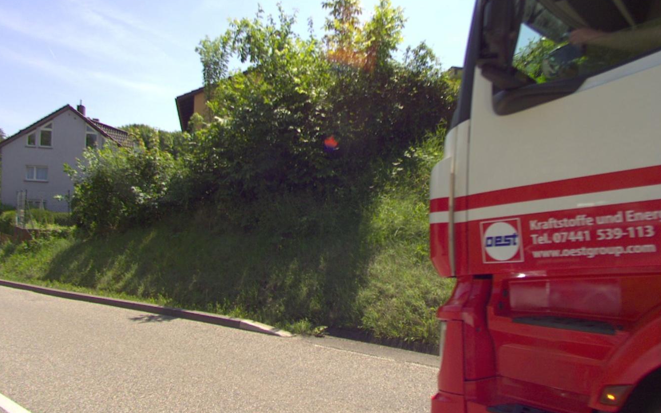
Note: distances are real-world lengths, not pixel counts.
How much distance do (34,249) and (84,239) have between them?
8.35ft

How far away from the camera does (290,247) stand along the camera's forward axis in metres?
9.76

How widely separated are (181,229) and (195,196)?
47.0 inches

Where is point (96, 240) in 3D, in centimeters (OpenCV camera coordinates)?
(-690, 96, 1434)

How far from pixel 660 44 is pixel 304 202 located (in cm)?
915

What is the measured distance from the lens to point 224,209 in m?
12.1

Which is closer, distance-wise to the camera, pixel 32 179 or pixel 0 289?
pixel 0 289

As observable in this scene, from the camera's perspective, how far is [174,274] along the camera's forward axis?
35.8ft

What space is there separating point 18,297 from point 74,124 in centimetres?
3555

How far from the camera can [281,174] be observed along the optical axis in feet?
39.6

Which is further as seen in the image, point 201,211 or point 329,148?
point 201,211

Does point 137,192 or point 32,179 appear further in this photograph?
point 32,179

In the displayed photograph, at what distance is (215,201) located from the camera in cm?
1257

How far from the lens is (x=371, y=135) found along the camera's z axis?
1122 cm

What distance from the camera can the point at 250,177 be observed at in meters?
11.5

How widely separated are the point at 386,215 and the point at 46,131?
42868 millimetres

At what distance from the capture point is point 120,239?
13.7 meters

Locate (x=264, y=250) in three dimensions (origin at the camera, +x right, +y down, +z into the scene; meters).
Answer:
(-1.36, 0.88, 10.16)

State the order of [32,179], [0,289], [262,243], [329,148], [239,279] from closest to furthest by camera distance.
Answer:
1. [239,279]
2. [262,243]
3. [329,148]
4. [0,289]
5. [32,179]

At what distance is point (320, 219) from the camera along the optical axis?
10023 mm

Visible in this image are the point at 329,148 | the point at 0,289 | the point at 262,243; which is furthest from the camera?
the point at 0,289

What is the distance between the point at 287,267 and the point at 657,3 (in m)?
7.91

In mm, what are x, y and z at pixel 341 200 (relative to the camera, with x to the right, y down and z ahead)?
(214, -130, 10470)
